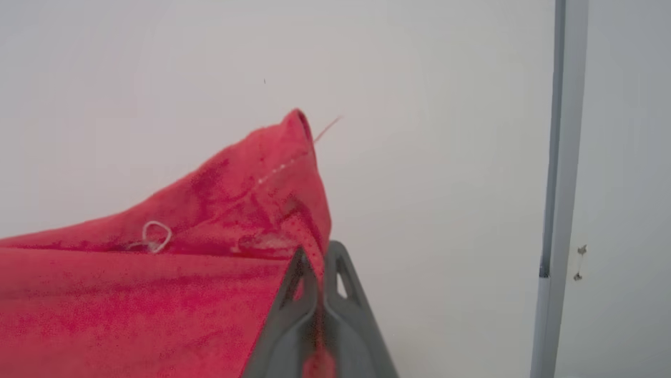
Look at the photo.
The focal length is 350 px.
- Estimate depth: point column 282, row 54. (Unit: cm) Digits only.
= 35.0
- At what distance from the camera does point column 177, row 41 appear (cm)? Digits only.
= 34.0
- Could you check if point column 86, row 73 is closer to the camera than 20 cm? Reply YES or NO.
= NO
